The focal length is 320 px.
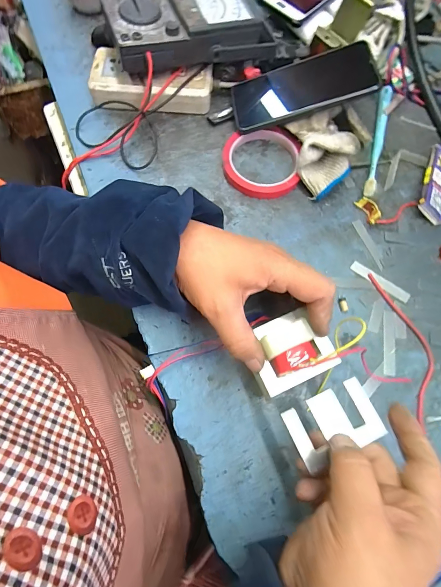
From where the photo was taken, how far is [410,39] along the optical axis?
1.379 feet

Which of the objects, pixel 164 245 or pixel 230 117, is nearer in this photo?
pixel 164 245

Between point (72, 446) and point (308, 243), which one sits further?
point (308, 243)

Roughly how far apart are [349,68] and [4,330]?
0.466 meters

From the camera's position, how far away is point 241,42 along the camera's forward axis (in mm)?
381

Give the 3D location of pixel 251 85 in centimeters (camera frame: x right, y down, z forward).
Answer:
(4.0, -27.3, 42.0)

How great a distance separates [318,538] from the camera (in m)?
0.189

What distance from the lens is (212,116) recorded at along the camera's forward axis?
412 mm

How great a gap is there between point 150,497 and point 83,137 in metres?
0.416

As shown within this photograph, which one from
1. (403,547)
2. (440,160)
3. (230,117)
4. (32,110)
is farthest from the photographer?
(32,110)

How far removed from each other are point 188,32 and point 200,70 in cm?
5.0

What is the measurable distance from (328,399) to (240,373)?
0.090 m

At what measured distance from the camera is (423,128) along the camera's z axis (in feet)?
1.370

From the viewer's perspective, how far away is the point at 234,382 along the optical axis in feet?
1.010

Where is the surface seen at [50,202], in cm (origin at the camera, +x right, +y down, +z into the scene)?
(-15.6, -8.4, 29.4)

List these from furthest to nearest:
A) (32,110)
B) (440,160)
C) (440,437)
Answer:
(32,110) > (440,160) > (440,437)

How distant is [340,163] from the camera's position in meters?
0.363

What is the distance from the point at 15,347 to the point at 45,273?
102mm

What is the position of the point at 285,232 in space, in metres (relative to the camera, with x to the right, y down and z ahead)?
(0.074, -0.069, 0.362)

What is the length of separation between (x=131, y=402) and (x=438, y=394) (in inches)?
11.65

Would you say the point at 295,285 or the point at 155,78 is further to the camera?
the point at 155,78

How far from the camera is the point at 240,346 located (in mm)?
247

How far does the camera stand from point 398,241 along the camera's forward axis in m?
0.361
